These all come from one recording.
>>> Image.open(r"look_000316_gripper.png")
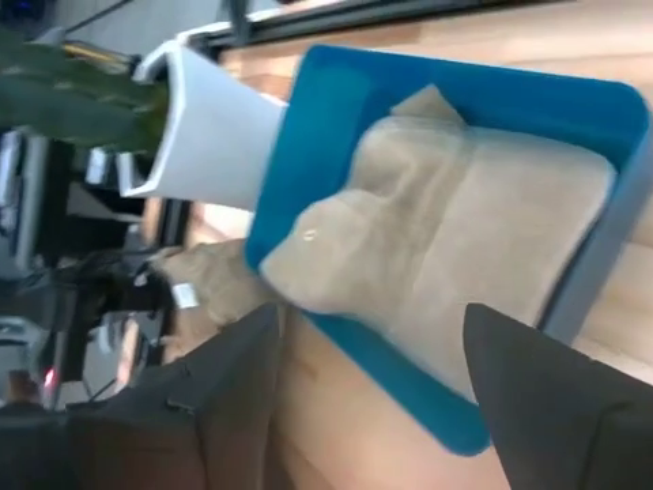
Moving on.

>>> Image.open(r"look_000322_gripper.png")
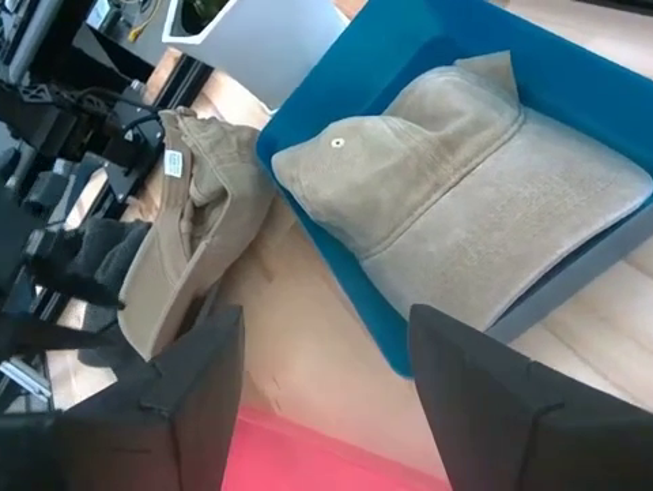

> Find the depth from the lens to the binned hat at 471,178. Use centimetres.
24.1
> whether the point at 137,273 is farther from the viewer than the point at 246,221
yep
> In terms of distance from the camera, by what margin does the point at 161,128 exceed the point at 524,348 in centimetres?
33.0
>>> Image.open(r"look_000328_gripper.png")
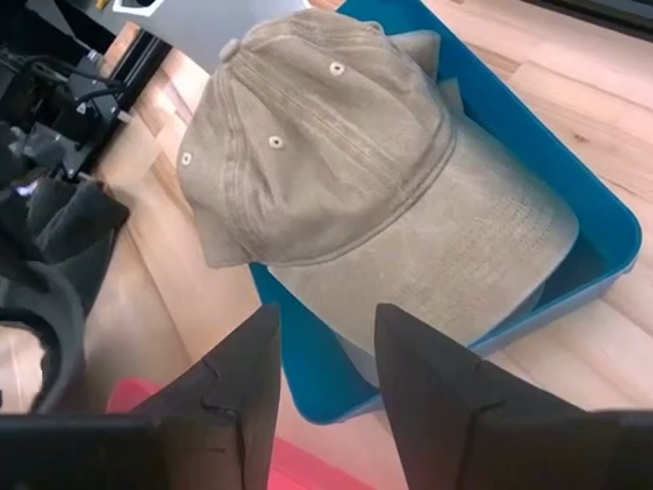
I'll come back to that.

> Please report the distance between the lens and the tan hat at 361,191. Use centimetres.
23.4
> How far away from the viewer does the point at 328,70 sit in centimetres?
24.8
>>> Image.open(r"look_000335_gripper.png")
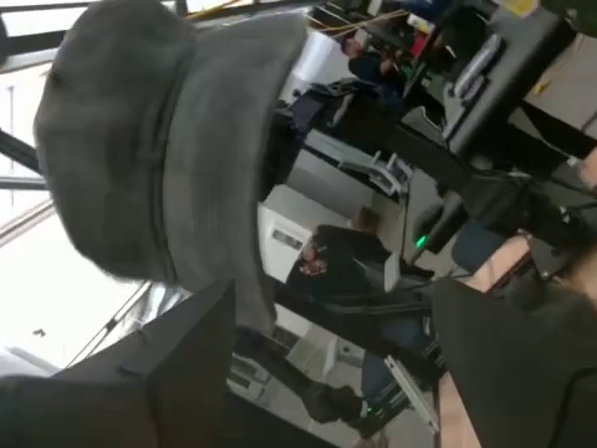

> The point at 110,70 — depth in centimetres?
22.9
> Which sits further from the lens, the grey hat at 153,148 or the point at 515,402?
grey hat at 153,148
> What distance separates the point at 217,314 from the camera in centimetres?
8.4
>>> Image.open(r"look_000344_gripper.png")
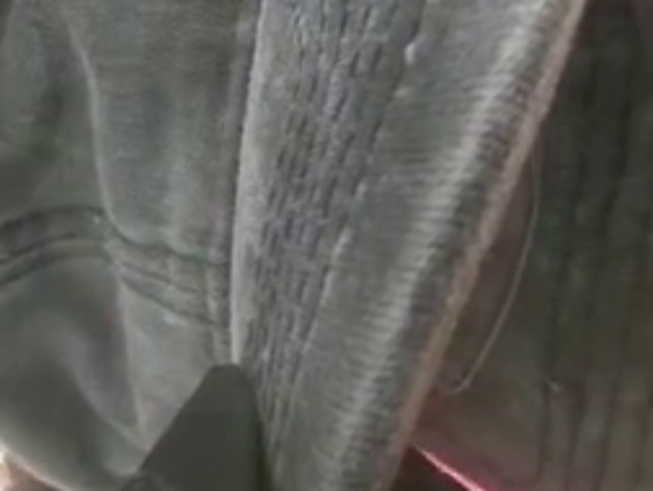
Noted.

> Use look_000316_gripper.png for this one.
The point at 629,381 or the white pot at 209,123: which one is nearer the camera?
point at 629,381
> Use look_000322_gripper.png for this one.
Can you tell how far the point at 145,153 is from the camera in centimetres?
61.5
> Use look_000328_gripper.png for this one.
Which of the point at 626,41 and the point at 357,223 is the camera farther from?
point at 626,41
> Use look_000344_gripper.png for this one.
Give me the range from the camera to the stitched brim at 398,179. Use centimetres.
8.4
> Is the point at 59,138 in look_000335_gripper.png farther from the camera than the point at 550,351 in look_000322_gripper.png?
nope
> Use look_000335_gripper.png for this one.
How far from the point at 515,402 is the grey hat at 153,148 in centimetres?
21.4
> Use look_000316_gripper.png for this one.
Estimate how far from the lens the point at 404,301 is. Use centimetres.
22.4
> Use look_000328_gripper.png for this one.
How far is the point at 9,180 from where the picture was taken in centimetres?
29.7
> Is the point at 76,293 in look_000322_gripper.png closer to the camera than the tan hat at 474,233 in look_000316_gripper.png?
nope
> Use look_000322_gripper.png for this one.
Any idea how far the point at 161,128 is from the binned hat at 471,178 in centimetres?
49.5
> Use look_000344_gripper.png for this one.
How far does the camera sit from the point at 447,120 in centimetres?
8.2
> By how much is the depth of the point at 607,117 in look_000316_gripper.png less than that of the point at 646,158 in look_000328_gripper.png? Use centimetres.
4.3
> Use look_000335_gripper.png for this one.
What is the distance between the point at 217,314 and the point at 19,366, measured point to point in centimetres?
334.2
